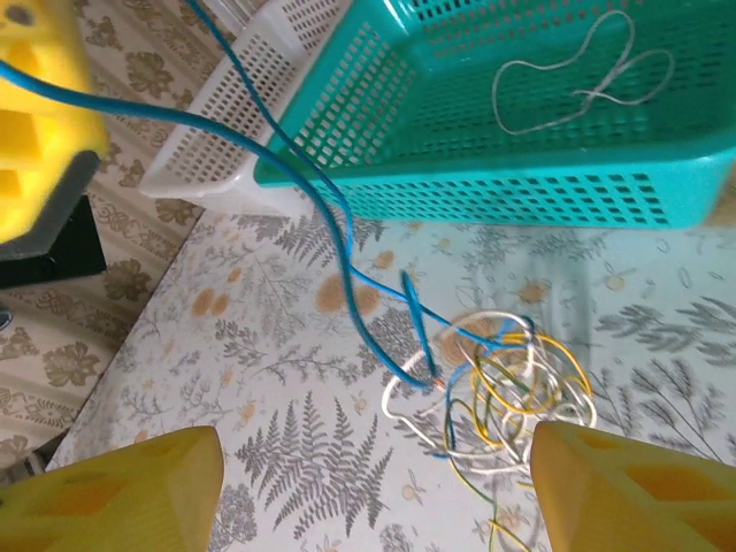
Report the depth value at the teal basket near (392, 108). 46.6 cm
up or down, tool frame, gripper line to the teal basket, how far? 3.2 cm up
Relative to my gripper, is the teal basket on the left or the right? right
